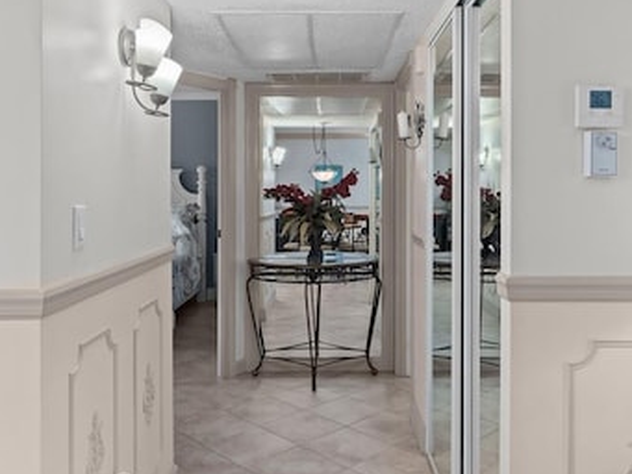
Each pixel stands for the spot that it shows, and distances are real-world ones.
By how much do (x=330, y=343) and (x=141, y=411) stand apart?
253 centimetres

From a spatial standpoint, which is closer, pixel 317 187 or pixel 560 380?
pixel 560 380

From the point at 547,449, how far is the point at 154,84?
163 cm

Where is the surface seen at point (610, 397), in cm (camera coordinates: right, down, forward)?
(76, 41, 174)

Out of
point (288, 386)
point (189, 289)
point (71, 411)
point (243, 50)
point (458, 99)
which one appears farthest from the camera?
point (189, 289)

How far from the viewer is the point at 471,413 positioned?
2.34 m

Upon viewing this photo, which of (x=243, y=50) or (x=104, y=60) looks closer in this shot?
(x=104, y=60)

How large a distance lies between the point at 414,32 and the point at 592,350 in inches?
70.3

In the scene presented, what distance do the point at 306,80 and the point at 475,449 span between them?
2.62 m

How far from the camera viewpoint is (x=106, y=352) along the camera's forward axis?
5.80ft

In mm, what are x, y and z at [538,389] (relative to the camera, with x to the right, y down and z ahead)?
(573, 397, 1723)

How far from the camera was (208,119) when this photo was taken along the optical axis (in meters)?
6.44

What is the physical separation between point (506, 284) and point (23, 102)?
51.9 inches

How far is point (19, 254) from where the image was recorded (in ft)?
4.45

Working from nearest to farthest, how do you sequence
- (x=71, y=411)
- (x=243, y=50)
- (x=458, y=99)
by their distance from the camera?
(x=71, y=411) → (x=458, y=99) → (x=243, y=50)

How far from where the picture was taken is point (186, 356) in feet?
14.9

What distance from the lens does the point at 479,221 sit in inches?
85.7

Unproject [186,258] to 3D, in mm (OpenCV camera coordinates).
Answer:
(-1226, 196, 5557)

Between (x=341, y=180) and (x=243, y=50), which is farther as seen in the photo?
(x=341, y=180)

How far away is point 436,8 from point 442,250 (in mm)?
1017

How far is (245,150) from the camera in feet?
13.4

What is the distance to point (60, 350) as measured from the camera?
147 centimetres

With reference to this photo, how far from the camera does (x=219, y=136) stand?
13.2ft
